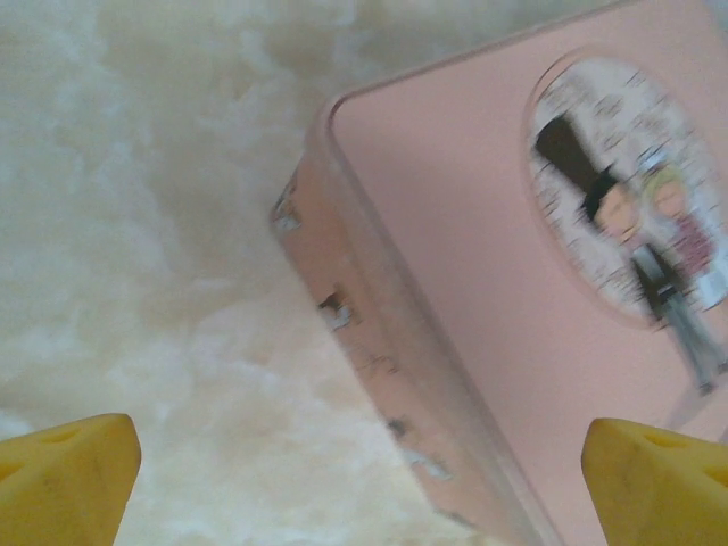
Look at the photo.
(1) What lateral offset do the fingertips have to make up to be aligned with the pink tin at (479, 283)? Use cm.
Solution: right: 3.8
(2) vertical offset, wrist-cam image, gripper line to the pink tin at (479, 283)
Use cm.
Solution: up: 0.7
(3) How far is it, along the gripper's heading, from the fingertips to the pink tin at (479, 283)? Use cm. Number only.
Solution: 5.8
